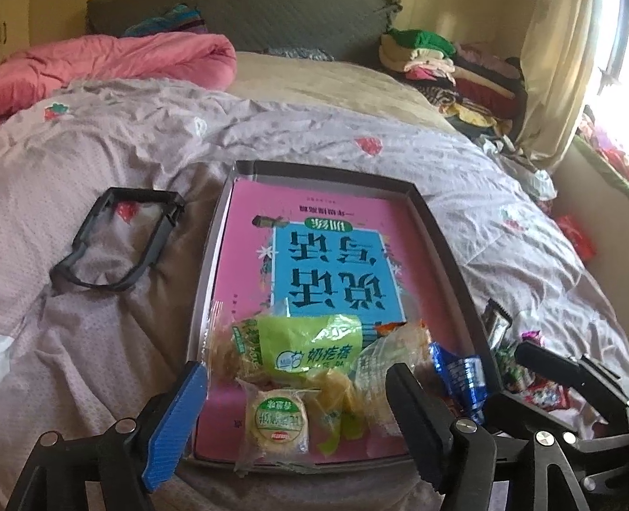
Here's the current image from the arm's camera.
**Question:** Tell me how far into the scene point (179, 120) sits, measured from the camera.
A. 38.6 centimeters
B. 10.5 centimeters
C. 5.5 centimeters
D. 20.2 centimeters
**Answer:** A

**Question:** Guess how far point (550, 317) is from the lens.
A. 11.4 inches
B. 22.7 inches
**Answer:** A

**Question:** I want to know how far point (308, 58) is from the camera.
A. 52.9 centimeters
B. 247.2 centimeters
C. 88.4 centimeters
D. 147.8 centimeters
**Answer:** D

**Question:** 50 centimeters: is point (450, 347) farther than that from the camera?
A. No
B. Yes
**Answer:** A

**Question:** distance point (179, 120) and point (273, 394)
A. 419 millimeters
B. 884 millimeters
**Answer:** A

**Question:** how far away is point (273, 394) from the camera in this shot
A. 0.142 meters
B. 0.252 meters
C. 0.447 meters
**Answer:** A

